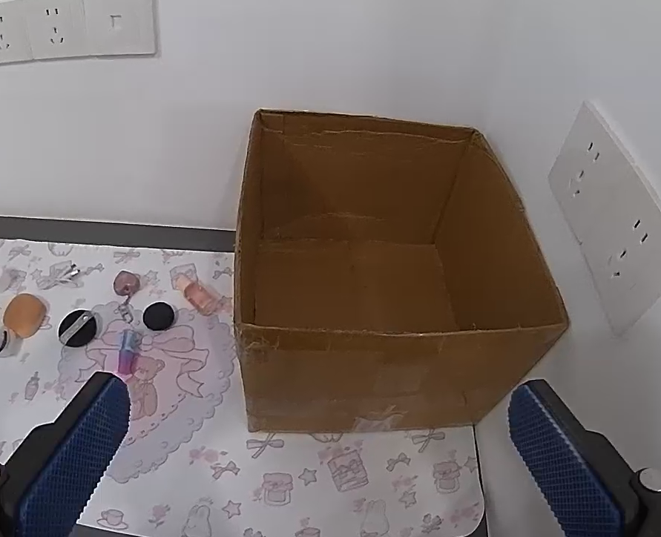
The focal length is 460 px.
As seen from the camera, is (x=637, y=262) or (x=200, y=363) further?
(x=200, y=363)

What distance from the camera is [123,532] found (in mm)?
390

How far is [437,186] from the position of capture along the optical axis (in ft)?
1.917

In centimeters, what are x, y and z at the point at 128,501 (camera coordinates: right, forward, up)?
(-21.2, 41.3, -25.0)

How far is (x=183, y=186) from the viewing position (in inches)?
25.68

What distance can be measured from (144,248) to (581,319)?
1.882 feet

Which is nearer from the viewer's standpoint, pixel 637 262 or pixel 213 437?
pixel 637 262

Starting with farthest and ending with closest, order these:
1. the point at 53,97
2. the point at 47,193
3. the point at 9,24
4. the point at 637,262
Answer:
the point at 47,193 > the point at 53,97 > the point at 9,24 > the point at 637,262

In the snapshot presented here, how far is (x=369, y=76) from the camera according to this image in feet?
1.621

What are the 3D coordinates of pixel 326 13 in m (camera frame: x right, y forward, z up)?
(-0.003, 0.448, 0.277)

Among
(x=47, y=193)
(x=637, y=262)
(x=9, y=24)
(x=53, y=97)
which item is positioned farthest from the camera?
(x=47, y=193)

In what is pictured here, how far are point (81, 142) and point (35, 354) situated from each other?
0.302 metres

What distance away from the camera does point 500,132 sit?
0.498 m

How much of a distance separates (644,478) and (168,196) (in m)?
0.686

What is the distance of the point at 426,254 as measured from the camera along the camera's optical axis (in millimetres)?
668

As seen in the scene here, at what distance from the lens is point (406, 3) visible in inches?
16.48

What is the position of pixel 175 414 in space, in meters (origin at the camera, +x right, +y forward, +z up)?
(-0.176, 0.488, -0.167)

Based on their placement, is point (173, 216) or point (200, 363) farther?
point (173, 216)

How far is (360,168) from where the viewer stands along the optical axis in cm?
57.7

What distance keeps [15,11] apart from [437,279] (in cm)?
66.6

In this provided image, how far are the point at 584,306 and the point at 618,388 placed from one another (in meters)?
0.078

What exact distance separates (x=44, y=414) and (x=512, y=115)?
25.64 inches

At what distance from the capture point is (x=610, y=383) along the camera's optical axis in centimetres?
30.1
